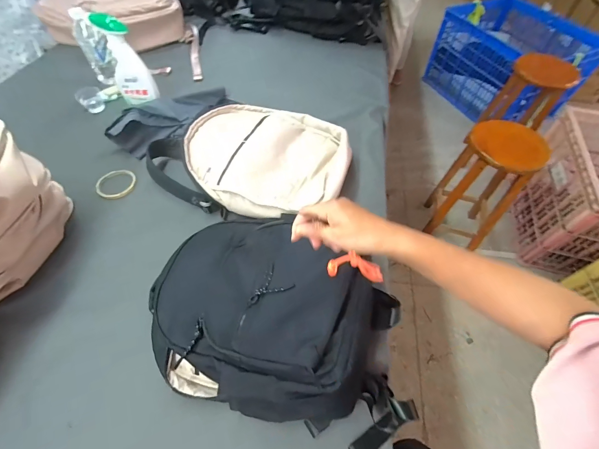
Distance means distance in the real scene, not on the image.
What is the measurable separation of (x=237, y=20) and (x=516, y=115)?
6.963ft

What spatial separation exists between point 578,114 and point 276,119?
185.3 centimetres

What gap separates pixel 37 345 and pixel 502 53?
2.84 meters

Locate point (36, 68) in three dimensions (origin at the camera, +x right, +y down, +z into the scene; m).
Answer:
(-0.957, -0.566, 1.048)

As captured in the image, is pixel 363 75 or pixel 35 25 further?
pixel 35 25

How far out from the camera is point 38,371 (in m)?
0.48

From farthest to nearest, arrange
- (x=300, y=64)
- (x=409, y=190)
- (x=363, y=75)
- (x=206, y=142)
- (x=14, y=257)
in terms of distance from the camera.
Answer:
1. (x=409, y=190)
2. (x=300, y=64)
3. (x=363, y=75)
4. (x=206, y=142)
5. (x=14, y=257)

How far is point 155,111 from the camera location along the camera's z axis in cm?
76.0

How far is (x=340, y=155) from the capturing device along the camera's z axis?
2.194 ft

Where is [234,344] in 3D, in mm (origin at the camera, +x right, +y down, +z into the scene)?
(-95, 177, 421)

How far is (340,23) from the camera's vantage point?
3.648ft

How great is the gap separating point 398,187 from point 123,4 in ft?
5.08

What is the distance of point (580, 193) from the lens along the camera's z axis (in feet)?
4.02

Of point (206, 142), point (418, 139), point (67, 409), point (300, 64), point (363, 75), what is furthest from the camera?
point (418, 139)

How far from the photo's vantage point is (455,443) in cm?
110.0

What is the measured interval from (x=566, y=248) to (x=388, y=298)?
55.48 inches

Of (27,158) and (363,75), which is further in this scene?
(363,75)

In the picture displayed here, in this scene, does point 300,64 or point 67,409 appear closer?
point 67,409

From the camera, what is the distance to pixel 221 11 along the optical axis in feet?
4.10

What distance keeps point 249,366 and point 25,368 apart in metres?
0.40

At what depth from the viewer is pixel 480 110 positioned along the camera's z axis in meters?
2.27

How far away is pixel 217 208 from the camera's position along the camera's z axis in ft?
2.11

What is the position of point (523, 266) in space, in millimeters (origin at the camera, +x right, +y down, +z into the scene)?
(1237, 235, 1578)
